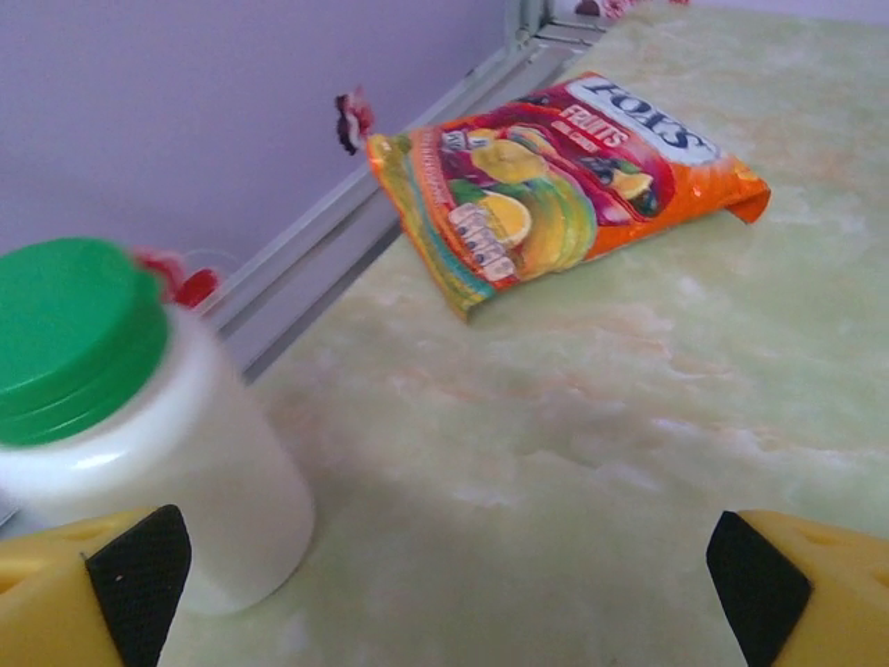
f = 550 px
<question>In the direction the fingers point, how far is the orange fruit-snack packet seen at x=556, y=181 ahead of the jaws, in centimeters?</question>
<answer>Approx. 16.9 cm</answer>
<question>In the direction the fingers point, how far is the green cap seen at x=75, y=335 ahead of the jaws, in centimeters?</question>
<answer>Approx. 0.9 cm</answer>
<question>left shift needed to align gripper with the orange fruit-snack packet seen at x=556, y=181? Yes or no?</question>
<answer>No</answer>
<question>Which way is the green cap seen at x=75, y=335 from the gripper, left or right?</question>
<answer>Left</answer>
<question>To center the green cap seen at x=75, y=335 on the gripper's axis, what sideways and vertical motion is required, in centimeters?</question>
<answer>6.3 cm to the left and 2.8 cm up</answer>
